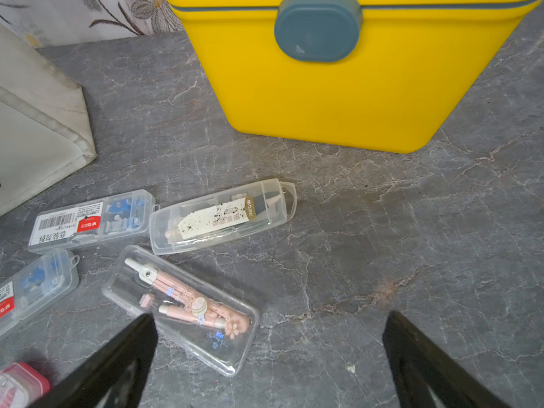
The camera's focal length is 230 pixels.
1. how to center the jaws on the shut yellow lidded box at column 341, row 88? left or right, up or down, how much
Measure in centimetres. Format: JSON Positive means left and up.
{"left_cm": -5.3, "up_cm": 8.0}
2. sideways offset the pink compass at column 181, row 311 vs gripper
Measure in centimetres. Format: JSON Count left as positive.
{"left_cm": 7.1}
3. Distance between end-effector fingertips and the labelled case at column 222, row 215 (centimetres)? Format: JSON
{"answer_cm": 12.3}
